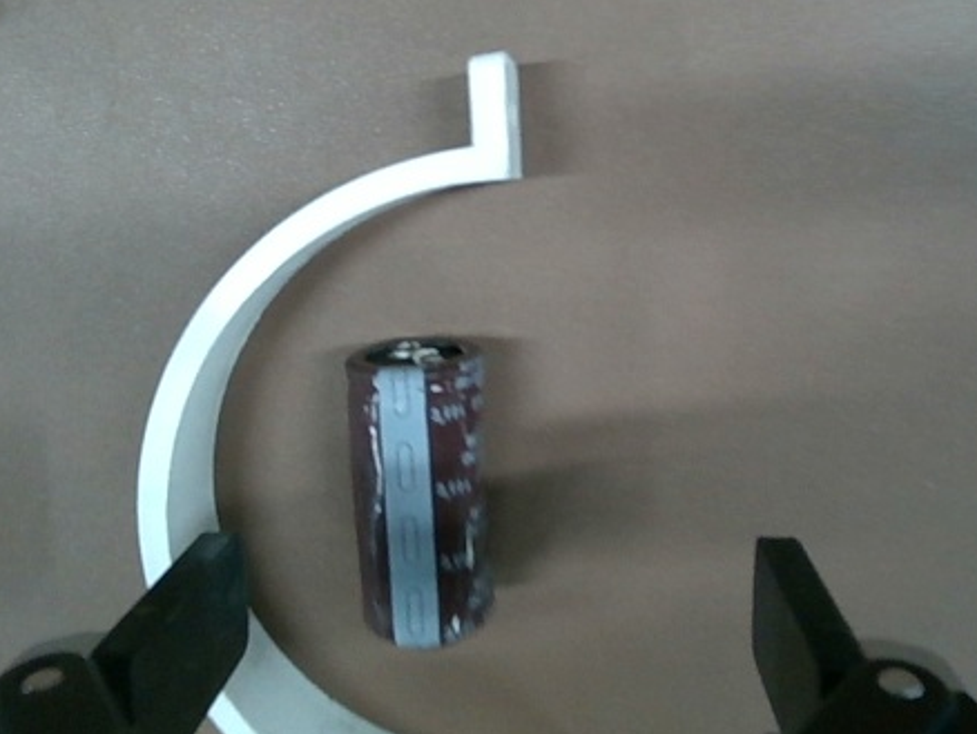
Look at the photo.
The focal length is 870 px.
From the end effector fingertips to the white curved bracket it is three inches.
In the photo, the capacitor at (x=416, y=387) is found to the left of the gripper.
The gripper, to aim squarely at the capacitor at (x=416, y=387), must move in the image up.
